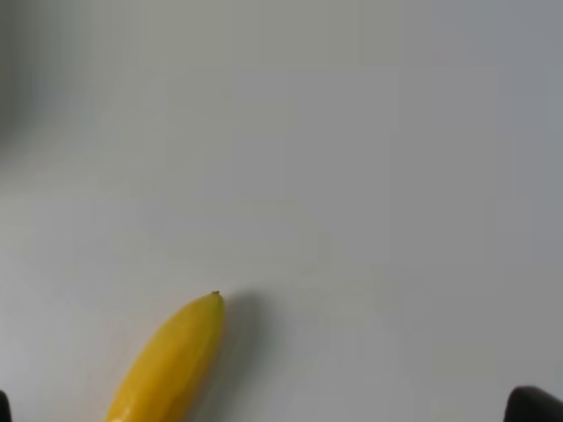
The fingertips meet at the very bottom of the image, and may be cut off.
| the banana at (158, 389) depth along approach from the fingertips (millimetres) | 168 |
| lateral move to align with the banana at (158, 389) (millimetres; positive means right) | -41 |
